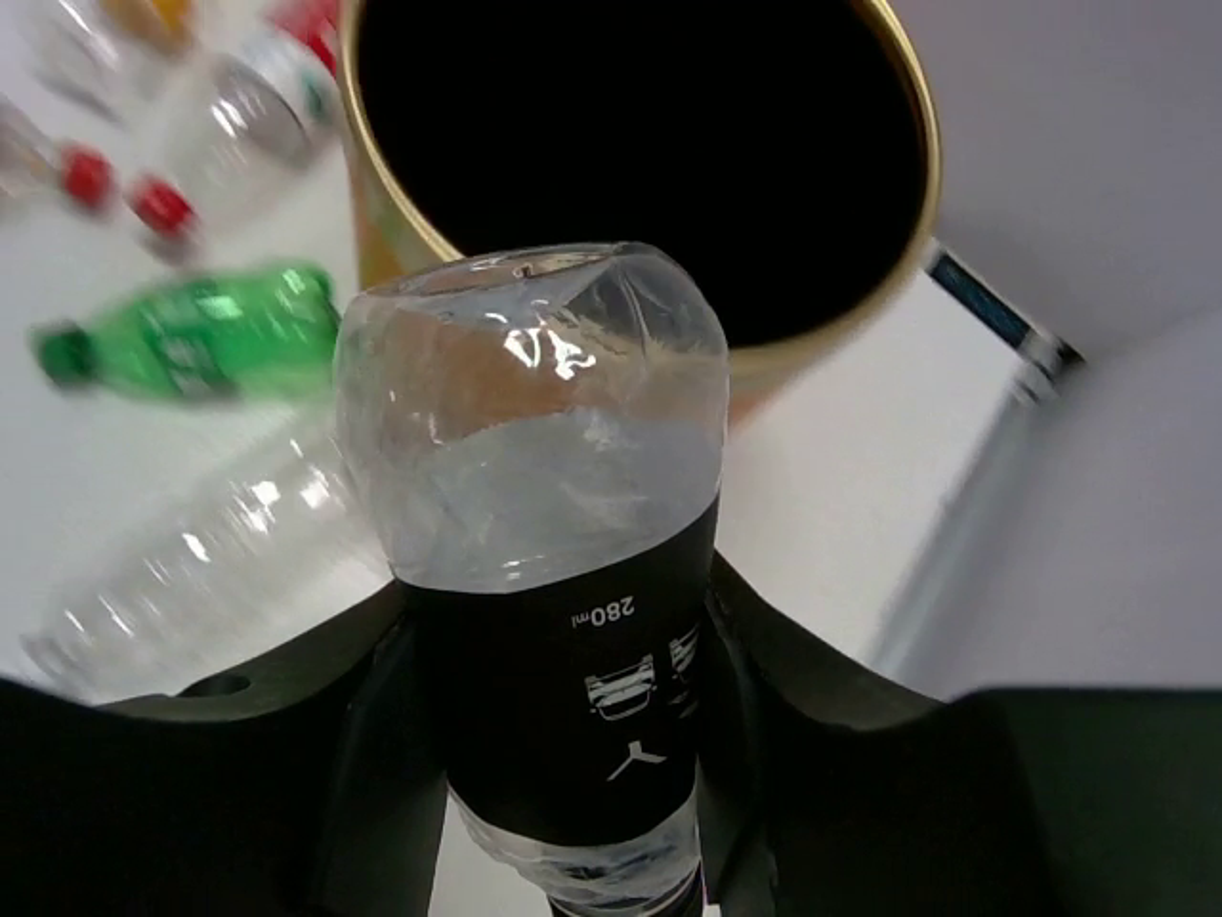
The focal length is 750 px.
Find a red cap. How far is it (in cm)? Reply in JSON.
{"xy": [86, 180], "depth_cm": 43.5}
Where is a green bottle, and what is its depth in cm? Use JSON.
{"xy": [252, 335], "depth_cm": 41.4}
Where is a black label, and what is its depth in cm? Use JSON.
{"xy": [562, 688], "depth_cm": 9.7}
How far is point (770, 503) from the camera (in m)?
0.521
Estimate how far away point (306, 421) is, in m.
0.456
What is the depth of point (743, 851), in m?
0.085
